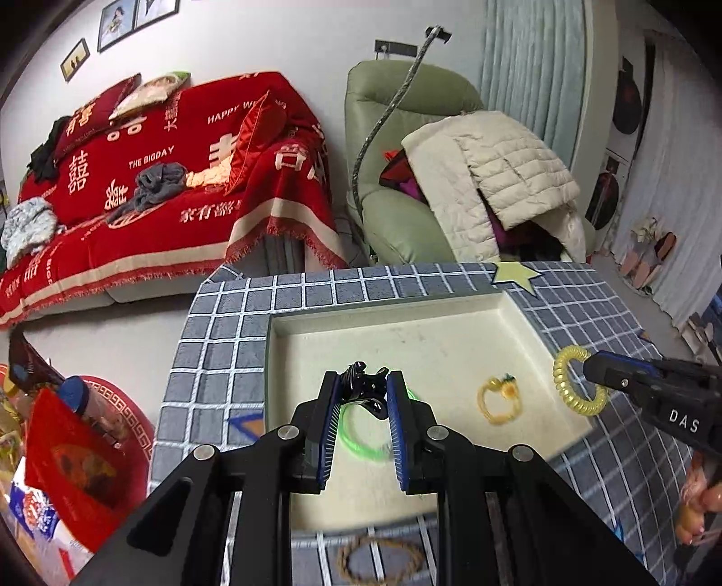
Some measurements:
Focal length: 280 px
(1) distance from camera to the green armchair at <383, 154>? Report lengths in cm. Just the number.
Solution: 94.9
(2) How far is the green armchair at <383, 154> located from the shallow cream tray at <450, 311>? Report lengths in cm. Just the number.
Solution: 86.1
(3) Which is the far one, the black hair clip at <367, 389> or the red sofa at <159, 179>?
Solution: red sofa
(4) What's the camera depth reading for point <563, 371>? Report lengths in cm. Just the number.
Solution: 14.0
